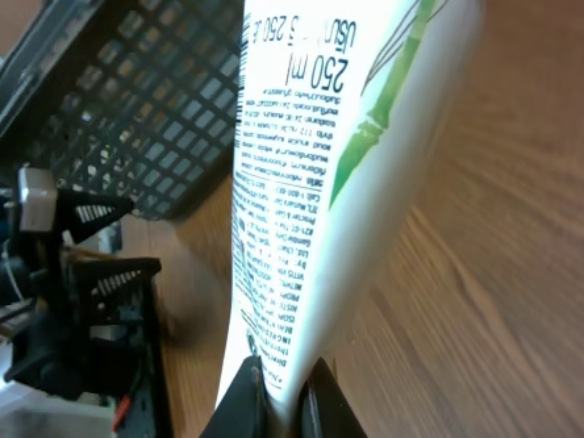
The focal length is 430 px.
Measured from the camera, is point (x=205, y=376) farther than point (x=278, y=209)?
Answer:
Yes
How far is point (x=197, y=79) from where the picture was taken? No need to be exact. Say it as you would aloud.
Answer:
Twenty inches
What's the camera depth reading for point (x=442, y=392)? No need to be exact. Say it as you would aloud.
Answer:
Thirteen inches
